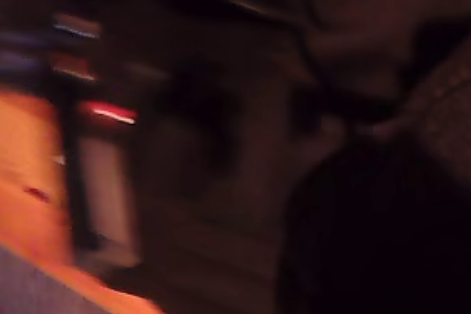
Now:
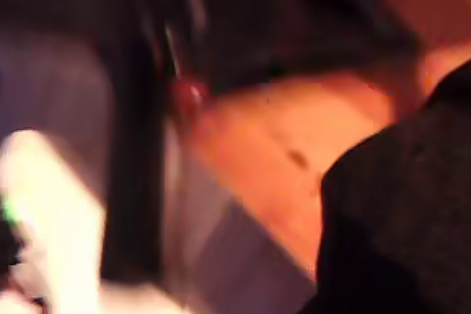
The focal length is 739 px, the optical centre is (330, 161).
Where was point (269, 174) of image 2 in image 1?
[21, 215]
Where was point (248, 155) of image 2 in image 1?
out of view
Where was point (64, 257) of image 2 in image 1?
out of view
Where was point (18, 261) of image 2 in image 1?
out of view
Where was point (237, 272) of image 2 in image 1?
out of view
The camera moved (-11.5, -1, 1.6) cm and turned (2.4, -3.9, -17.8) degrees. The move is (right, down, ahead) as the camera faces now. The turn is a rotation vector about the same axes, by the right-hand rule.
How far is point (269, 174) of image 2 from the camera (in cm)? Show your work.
Same point in image 1: (21, 215)
Lens distortion: small
Without the rotation = (21, 215) rotated by (-2.4, 3.9, 17.8) degrees = (71, 157)
Disparity in x = 71 − 269 = -198 px
Pixels from centre = 71 − 330 = -259 px
Depth = (focal length × move right − pixels from centre × move ahead) ÷ disparity = (739 × (-11.5) − (-259) × 1.6) ÷ (-198) = (-8498.5 − (-414.4)) ÷ (-198) = -8084.1 ÷ (-198) = 40.8 cm
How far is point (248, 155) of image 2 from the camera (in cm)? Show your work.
Same point in image 1: out of view, so can't triangulate
Depth by eye ≈ 42.3 cm
